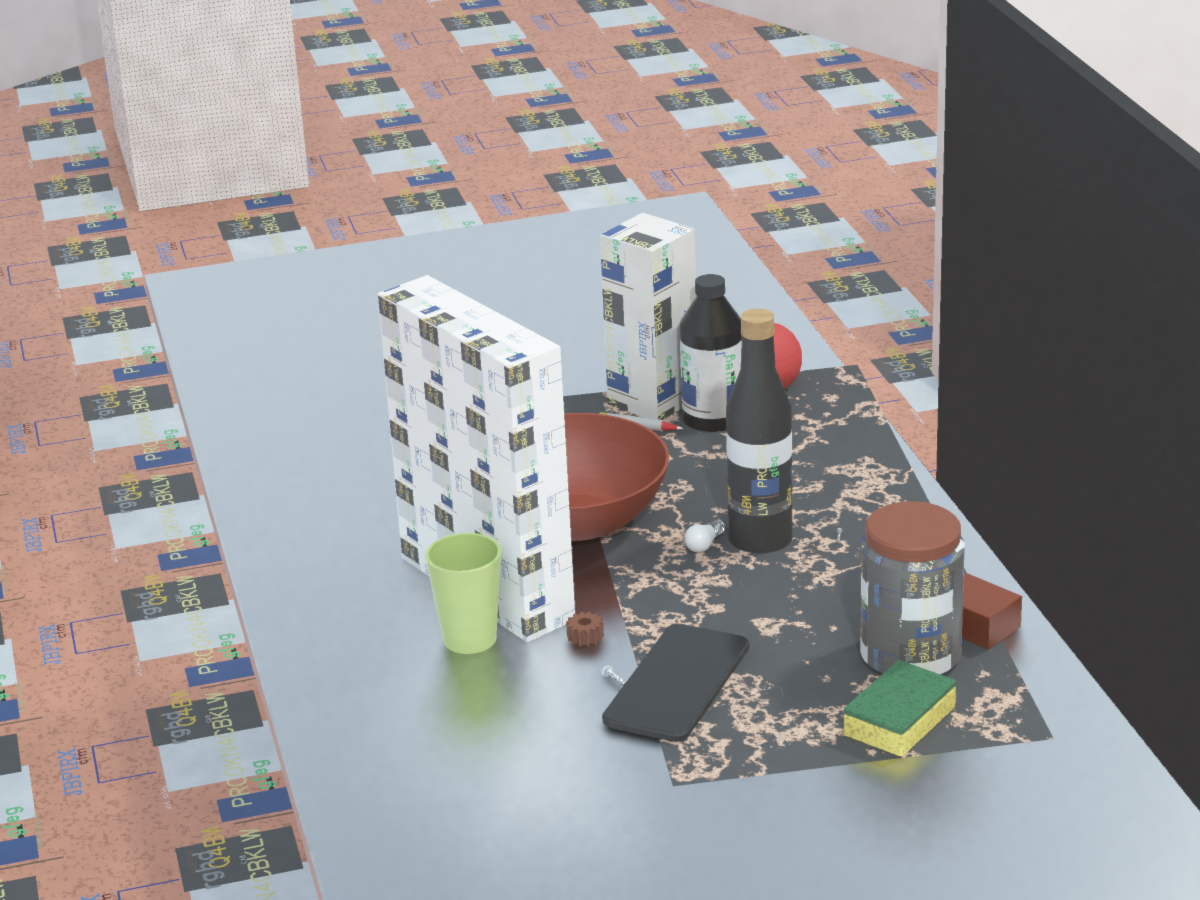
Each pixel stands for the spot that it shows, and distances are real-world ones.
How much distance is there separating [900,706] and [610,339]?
643 millimetres

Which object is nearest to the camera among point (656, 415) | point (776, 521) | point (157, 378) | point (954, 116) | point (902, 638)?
point (902, 638)

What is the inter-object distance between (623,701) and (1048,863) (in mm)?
396

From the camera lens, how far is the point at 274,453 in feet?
8.637

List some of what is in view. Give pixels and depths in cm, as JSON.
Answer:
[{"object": "jar", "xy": [912, 587], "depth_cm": 217.9}]

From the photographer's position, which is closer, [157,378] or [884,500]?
[884,500]

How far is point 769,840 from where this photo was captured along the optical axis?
6.714 feet

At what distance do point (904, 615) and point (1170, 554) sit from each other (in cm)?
68.9

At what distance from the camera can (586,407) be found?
2.690 metres

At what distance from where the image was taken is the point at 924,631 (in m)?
2.200

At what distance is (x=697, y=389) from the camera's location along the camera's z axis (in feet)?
8.577

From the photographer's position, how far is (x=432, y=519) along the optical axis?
237.0cm

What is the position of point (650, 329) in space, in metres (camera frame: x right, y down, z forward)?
(0.050, -0.120, 2.606)

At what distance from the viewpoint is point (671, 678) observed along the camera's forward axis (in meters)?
2.234

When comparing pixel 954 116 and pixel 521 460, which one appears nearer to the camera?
pixel 521 460

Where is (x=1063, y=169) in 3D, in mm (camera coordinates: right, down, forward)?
(514, -311, 2892)

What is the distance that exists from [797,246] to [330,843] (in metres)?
2.952

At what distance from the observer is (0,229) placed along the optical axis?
200.88 inches
